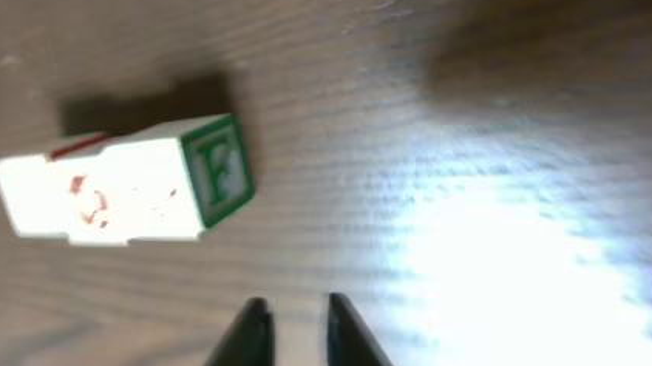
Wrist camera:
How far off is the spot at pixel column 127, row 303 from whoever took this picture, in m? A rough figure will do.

Around 0.22 metres.

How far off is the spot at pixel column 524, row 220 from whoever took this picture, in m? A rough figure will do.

Around 0.13 metres.

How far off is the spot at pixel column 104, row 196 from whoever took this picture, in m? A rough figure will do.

Around 0.15 metres.

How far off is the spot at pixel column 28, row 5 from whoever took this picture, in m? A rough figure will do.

Around 0.18 metres.

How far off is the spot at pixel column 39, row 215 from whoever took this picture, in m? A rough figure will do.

Around 0.17 metres.

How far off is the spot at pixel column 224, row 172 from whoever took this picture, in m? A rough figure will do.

Around 0.15 metres.

